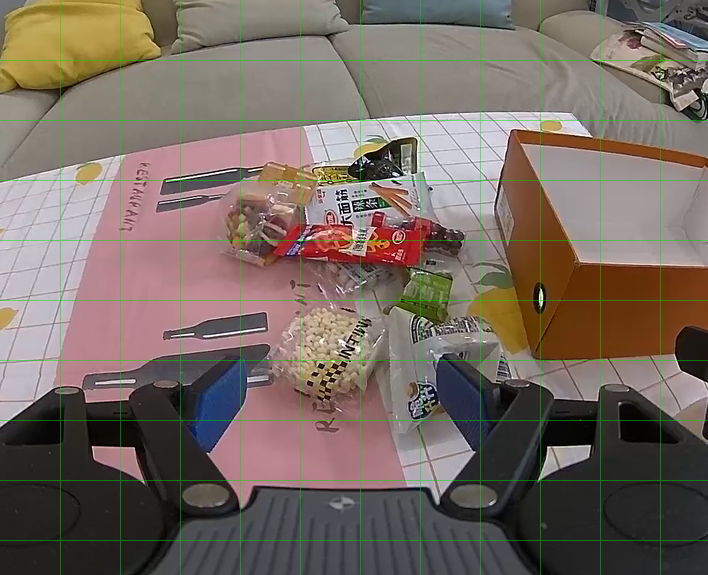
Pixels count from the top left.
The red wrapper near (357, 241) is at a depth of 0.443 m.
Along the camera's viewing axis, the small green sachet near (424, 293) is 0.393 m out.
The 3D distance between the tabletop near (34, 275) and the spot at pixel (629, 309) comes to 0.625 m.
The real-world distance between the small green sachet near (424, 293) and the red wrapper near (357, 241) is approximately 0.092 m.
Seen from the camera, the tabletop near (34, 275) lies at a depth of 0.450 m.
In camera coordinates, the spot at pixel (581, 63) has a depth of 0.945 m.
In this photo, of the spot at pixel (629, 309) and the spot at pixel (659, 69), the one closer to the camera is the spot at pixel (629, 309).
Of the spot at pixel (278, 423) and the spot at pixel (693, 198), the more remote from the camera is the spot at pixel (693, 198).
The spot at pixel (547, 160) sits 0.463 m from the camera.
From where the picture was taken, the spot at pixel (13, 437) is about 0.068 m away.
